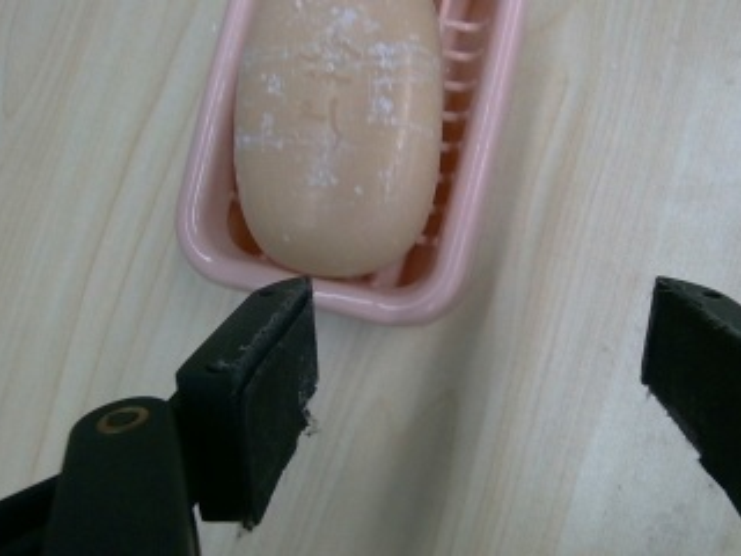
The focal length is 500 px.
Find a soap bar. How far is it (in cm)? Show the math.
Position in the image: (341, 93)
Edges: (235, 139), (438, 139)
Apparent size = 438 - 235 = 203 px
Real size ≈ 5.4 cm
Distance from the camera = focal length * real size / apparent size = 500 * 5.4 / 203 = 13.3 cm
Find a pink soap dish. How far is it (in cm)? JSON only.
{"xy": [401, 295], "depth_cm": 13.7}
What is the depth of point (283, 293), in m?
0.090
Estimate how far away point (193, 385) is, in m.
0.066
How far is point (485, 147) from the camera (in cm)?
13.8
